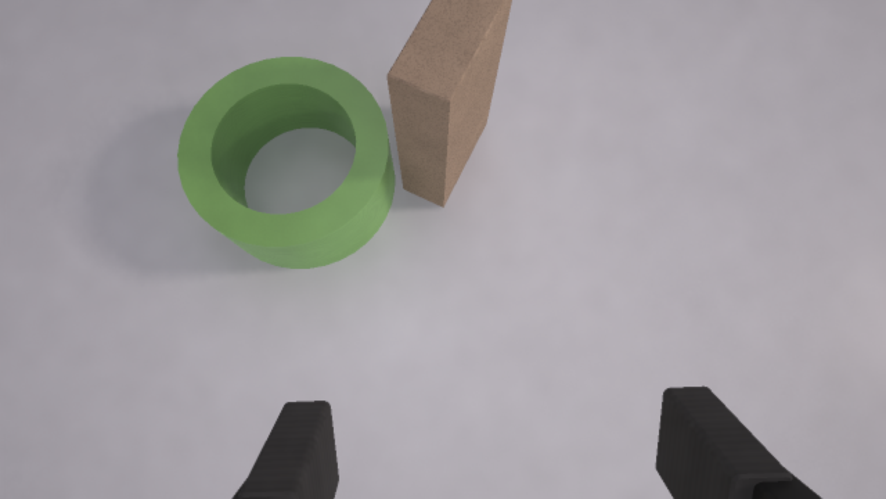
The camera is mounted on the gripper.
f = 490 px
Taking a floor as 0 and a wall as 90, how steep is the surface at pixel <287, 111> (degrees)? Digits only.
90
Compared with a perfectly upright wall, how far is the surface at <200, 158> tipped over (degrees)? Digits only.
90
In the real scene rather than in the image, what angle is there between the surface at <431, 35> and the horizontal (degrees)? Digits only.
0
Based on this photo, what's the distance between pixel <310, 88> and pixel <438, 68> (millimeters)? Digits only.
106
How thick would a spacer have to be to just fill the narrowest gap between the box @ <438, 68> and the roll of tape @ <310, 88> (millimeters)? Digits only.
5
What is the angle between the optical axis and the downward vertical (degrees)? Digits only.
16
